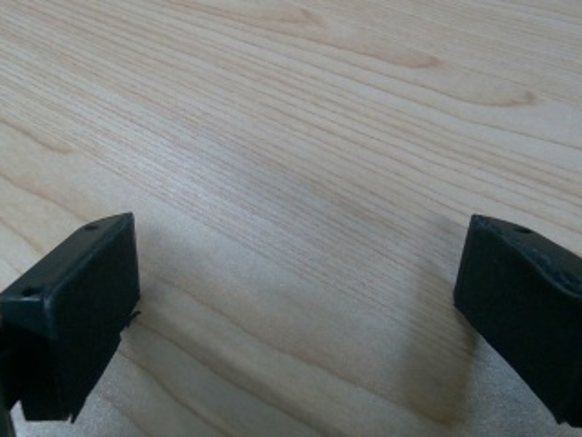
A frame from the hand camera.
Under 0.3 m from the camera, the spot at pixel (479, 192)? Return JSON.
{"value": true}
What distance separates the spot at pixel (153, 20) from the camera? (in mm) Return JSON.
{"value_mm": 147}
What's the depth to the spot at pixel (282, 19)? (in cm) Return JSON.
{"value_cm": 15}
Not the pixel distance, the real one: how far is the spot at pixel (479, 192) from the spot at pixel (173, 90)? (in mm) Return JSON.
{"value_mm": 102}
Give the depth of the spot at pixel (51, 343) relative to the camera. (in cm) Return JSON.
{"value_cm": 6}
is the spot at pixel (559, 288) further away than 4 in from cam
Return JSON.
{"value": false}
